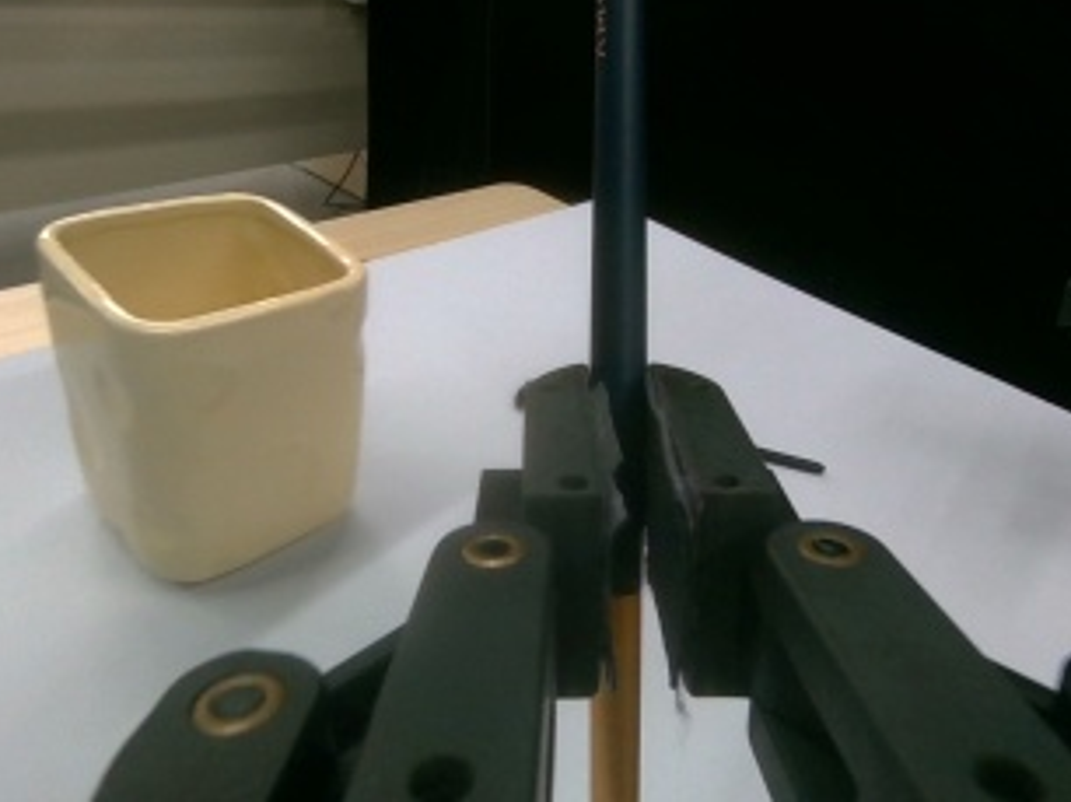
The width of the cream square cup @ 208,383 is ten centimetres.
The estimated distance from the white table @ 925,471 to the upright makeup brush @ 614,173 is thirty-eight centimetres.
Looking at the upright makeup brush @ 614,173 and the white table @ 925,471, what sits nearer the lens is the upright makeup brush.
